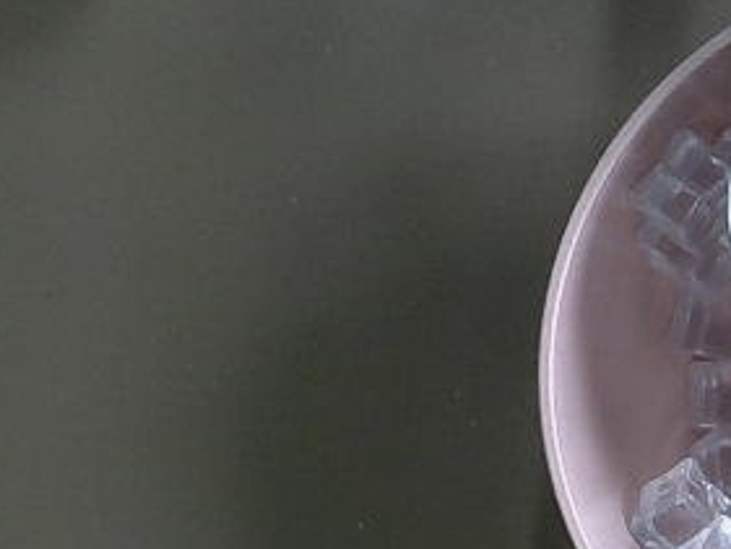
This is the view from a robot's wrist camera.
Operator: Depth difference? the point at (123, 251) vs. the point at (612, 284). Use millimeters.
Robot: 89
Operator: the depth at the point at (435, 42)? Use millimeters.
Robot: 401
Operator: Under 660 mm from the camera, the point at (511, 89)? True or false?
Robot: true
